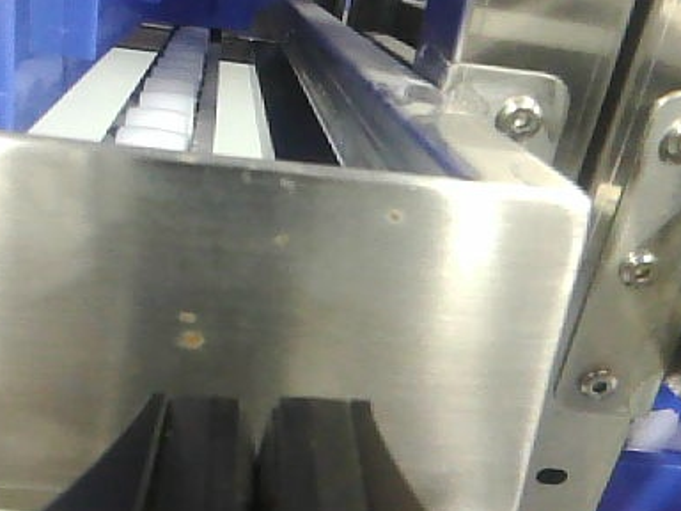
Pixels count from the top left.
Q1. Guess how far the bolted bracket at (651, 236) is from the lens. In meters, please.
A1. 0.310

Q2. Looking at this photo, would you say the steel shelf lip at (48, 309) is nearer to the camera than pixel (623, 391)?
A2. Yes.

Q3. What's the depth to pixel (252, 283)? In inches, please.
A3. 6.6

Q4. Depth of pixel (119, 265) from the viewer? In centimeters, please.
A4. 15.8

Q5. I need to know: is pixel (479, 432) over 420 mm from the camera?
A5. No.

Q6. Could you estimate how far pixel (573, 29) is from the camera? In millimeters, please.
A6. 272

